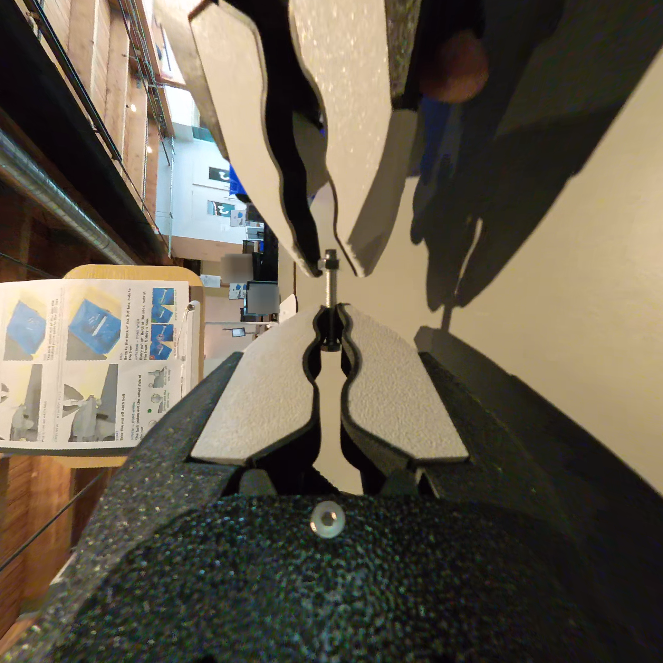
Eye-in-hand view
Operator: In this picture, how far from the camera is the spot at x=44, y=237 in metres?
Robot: 3.343
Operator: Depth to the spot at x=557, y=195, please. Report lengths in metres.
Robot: 0.091
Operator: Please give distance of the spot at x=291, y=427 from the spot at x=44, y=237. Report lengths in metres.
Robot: 4.883
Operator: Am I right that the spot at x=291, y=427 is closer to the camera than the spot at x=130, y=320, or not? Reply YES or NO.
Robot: YES
